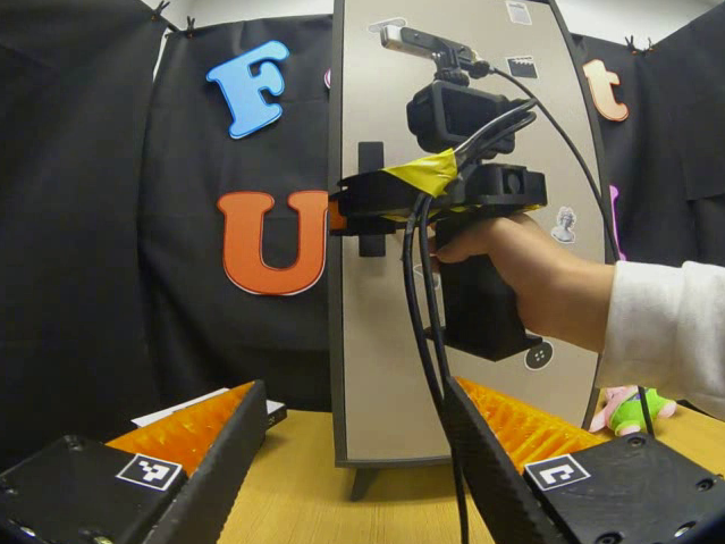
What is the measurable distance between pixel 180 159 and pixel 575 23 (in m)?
1.635

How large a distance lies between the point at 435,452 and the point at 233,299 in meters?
0.630

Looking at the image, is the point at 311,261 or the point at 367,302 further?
the point at 311,261

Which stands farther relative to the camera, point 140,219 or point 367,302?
point 140,219

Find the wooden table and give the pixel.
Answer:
(369, 528)

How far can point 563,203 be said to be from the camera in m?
0.424

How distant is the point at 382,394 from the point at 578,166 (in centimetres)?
43.6

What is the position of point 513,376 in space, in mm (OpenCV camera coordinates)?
(203, 168, 450)

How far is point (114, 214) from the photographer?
2.450 ft

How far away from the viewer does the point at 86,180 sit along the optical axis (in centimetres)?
65.9

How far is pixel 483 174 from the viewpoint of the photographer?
219 mm

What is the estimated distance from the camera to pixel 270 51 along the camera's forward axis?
88.1cm

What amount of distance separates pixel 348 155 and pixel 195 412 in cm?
37.2

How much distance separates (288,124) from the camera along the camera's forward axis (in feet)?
2.904

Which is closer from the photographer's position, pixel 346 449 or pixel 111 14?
pixel 346 449

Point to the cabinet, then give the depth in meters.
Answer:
(390, 335), 0.438 meters

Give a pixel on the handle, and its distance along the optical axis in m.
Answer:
(372,158), 0.408 m

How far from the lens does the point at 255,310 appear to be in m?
0.867

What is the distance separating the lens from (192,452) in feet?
0.310

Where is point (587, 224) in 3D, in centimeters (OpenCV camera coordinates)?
(30.7, -6.4, 42.4)
